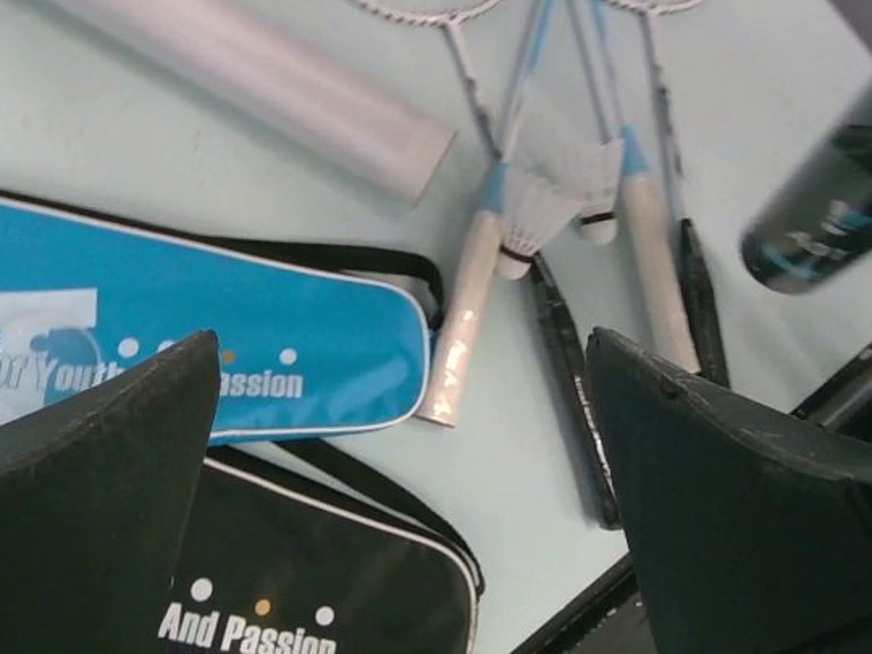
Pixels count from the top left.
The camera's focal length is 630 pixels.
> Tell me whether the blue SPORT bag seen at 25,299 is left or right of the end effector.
Hmm, left.
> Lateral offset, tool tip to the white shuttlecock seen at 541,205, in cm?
I'd say 10.1 cm right.
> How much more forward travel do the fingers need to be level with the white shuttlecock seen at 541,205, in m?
That'd be 0.252 m.
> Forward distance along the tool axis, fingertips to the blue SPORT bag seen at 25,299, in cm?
Still 15.8 cm.
